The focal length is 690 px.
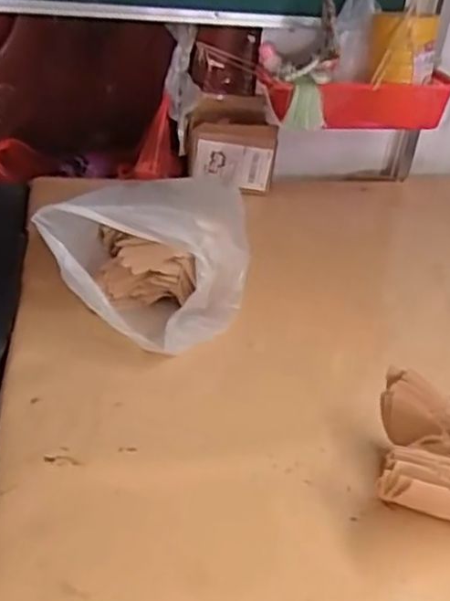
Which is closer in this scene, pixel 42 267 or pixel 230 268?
pixel 230 268

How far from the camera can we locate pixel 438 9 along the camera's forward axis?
1.04 m

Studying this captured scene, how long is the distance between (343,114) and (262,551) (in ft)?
2.30

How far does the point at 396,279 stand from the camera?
1.18 m

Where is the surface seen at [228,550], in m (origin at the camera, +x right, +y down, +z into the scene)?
(0.003, 0.206, 0.580)

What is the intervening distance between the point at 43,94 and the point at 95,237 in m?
0.77

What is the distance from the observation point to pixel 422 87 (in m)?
1.05

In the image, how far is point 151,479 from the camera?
0.63 metres

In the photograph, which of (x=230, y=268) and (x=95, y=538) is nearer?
(x=95, y=538)

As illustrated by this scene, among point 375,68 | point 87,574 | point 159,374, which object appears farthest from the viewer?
point 375,68

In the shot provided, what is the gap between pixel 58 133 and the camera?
1.58m

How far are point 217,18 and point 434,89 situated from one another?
37.4 cm

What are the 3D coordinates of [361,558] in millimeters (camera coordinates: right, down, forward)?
(115, 218, 592)

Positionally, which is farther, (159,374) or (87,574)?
(159,374)

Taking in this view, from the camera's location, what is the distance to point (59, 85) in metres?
1.53

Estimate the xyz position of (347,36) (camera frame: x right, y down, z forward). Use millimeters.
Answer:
(198, -427, 1104)

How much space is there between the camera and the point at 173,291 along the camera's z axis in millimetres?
864

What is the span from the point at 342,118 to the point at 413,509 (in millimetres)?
640

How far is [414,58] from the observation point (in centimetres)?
104.5

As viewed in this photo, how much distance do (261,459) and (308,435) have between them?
0.07m

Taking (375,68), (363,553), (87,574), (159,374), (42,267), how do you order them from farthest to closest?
(375,68), (42,267), (159,374), (363,553), (87,574)

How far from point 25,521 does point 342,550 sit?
267 mm

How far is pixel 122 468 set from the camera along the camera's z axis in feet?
2.09
